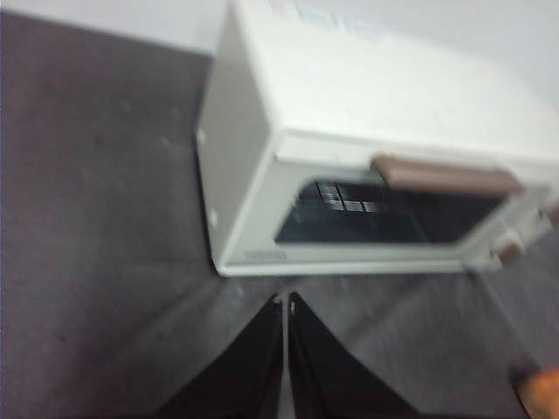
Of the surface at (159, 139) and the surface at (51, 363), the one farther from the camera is the surface at (159, 139).
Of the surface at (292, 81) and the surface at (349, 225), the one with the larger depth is the surface at (349, 225).
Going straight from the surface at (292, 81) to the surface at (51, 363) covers 27.5 cm.
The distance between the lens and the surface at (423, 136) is 29.6 cm.
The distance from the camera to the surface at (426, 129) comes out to 30.5 cm.
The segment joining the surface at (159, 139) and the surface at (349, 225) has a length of 26.4 cm.
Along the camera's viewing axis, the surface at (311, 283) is 42.8 cm out.
